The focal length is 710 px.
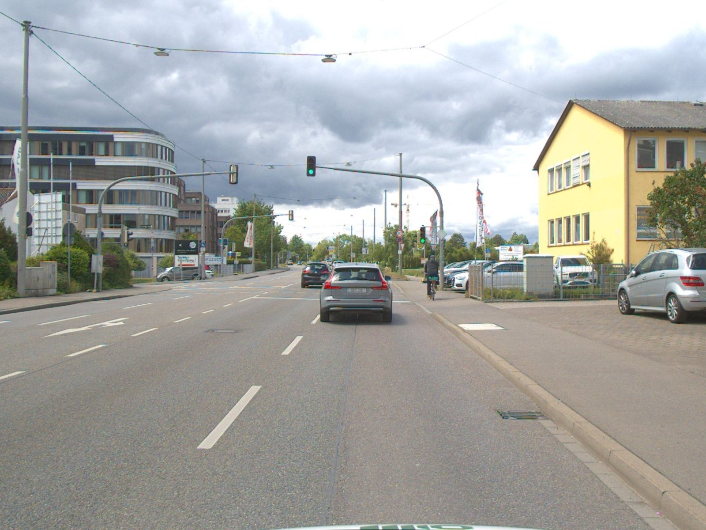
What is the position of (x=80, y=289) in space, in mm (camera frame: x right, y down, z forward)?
(-12986, 1097, 34478)

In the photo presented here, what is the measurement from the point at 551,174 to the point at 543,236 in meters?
4.20

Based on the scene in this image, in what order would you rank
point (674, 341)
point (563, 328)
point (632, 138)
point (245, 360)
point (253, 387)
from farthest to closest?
point (632, 138) → point (563, 328) → point (674, 341) → point (245, 360) → point (253, 387)

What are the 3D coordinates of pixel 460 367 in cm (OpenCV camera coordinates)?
(163, 149, 1080)

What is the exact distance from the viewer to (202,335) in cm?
1551

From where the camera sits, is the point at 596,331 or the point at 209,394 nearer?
the point at 209,394

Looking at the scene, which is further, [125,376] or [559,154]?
[559,154]

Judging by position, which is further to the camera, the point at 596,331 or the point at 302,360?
the point at 596,331

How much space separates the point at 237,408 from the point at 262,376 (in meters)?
2.13

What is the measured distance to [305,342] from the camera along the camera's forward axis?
1420cm

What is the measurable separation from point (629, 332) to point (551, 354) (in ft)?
12.6

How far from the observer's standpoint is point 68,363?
10.9m

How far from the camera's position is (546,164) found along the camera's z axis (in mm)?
48042

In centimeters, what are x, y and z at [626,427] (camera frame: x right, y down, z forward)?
(246, 139, 633)

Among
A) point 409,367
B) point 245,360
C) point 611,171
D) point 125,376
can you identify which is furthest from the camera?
point 611,171

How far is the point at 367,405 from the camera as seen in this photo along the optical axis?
7902 millimetres

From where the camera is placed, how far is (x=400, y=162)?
207 feet

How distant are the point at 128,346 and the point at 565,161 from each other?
119ft

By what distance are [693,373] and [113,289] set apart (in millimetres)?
34625

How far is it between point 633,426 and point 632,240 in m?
31.7

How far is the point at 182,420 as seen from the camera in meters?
7.11

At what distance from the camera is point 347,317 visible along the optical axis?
685 inches

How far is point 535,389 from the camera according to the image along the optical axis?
8294 millimetres
